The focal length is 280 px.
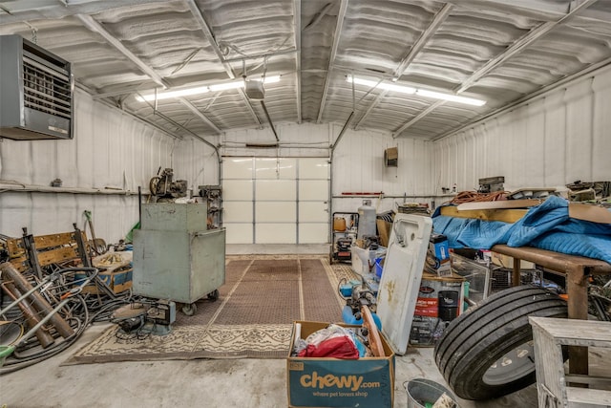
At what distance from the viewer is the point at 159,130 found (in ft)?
23.5

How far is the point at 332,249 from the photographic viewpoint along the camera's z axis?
20.8ft

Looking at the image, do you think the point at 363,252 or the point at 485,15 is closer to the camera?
the point at 485,15

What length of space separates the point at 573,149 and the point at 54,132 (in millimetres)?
6372

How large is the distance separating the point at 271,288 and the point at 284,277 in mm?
651

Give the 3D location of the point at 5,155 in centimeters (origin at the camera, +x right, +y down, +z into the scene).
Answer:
(-355, -58, 332)

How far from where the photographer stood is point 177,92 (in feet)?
16.3

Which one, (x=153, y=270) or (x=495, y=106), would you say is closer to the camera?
(x=153, y=270)

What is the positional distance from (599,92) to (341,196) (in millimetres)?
5601

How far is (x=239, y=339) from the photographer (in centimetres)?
287

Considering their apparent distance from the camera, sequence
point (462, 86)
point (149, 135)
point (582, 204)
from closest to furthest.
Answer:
point (582, 204), point (462, 86), point (149, 135)

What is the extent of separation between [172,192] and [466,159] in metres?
7.27

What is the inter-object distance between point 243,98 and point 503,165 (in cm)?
560

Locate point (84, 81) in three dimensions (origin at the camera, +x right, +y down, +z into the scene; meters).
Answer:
(-3.44, -1.90, 4.37)

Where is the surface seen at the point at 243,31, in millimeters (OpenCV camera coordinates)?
(-804, -2258, 3668)

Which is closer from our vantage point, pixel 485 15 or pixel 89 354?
pixel 89 354

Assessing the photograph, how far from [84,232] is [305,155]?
18.8 feet

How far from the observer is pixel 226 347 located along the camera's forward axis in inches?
107

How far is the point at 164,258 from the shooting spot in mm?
3301

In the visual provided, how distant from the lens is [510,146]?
17.8 feet

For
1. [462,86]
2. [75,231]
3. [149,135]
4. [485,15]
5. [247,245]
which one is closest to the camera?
[485,15]

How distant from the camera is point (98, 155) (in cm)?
498

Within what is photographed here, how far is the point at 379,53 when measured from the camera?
4.27 meters
